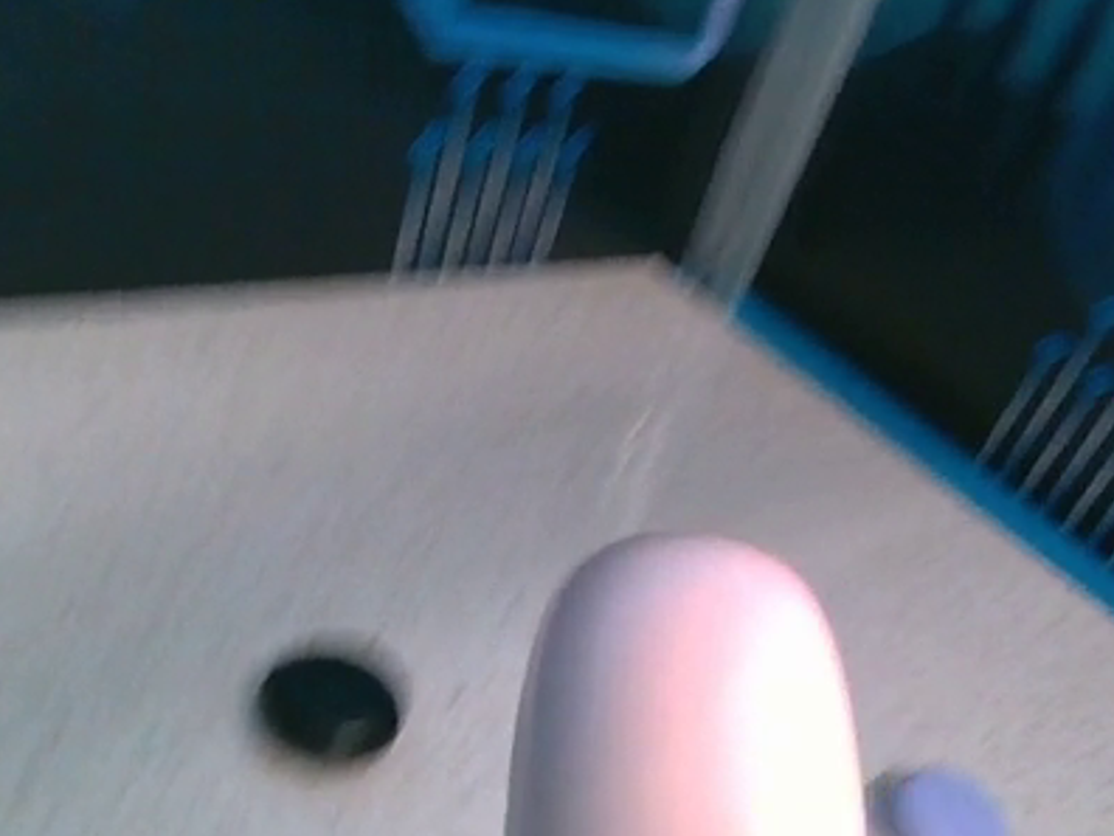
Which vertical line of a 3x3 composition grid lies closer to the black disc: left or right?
Left

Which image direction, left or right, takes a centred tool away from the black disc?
Right

